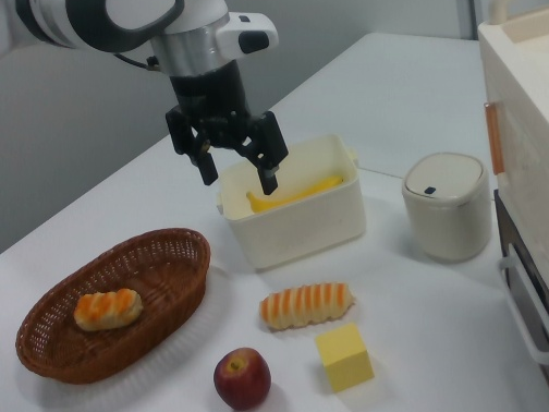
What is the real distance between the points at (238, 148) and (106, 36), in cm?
21.1
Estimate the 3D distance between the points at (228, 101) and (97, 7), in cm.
18.6
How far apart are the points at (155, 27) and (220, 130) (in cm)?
16.0
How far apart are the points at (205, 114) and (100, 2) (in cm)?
18.2
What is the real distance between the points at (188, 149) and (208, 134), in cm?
5.5
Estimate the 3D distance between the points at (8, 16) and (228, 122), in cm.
24.0
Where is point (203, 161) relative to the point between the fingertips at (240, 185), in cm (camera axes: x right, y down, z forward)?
-4.6, -2.9, 0.0
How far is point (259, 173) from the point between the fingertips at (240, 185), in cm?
5.7
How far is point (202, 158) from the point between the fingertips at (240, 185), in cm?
5.7
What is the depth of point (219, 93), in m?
0.711
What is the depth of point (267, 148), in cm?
73.5
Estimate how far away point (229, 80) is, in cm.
71.6
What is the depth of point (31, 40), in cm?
65.2
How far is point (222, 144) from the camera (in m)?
0.768
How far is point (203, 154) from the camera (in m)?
0.813
